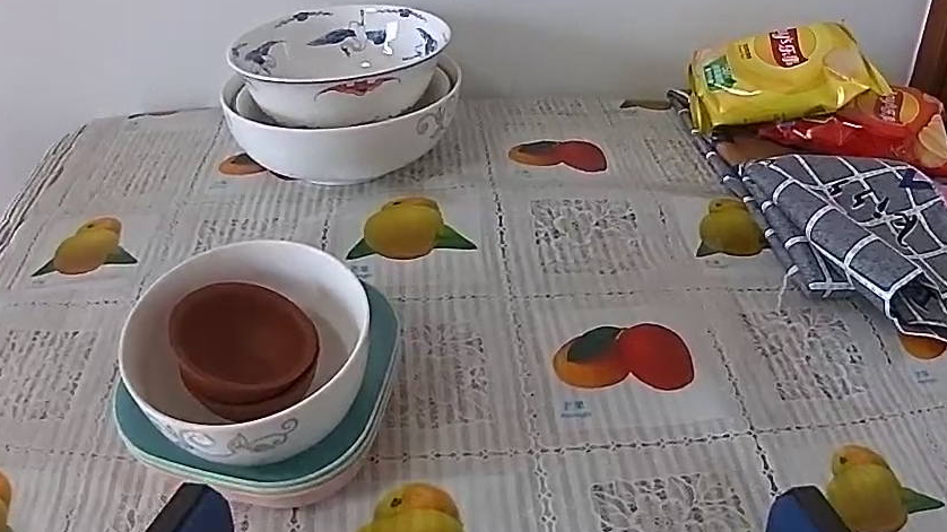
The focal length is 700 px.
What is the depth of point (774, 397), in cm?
38.9
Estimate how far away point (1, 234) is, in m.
0.470
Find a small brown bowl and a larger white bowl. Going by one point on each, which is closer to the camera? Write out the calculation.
Small brown bowl: pixel (243, 343), depth ≈ 32.5 cm
Larger white bowl: pixel (319, 155), depth ≈ 47.8 cm
Depths: 32.5 < 47.8
Closer: small brown bowl
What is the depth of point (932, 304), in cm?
43.1
